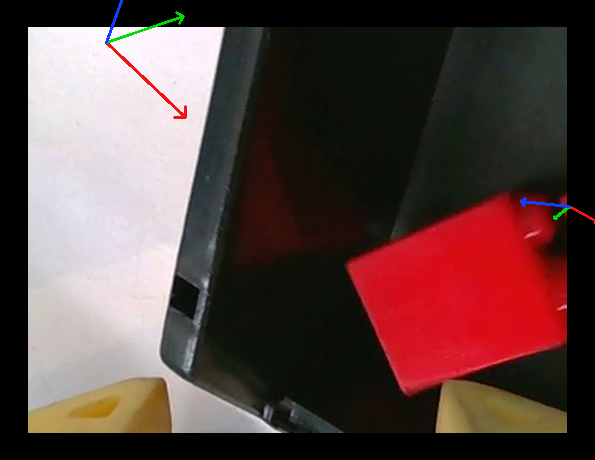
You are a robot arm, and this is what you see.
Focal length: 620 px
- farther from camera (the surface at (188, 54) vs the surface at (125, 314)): The surface at (125, 314)
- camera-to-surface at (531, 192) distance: 0.151 m
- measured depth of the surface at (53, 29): 0.247 m
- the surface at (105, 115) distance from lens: 0.238 m
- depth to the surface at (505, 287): 0.129 m
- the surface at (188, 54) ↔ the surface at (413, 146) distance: 0.091 m
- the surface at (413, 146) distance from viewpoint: 0.161 m
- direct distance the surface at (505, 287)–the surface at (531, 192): 0.034 m
